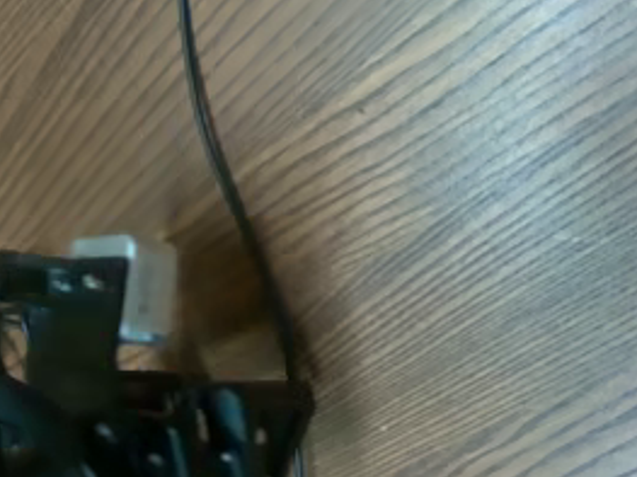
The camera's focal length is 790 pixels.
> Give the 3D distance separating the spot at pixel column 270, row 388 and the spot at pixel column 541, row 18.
~18.5 cm
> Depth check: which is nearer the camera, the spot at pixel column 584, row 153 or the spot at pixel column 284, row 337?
The spot at pixel column 584, row 153 is the nearer one.
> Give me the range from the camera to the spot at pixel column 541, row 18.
Maybe 30.4 cm.
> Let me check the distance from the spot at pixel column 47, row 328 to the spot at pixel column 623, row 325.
Estimated: 22.6 cm.
